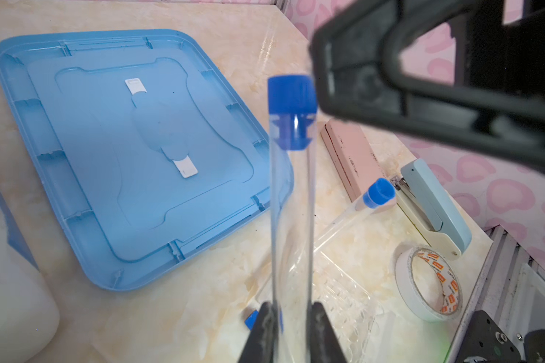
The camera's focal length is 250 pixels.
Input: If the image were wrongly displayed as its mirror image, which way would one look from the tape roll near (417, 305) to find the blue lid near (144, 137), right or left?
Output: Right
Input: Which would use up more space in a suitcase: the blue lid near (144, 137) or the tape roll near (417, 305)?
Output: The blue lid
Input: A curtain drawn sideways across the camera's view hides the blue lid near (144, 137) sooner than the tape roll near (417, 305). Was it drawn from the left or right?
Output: Left
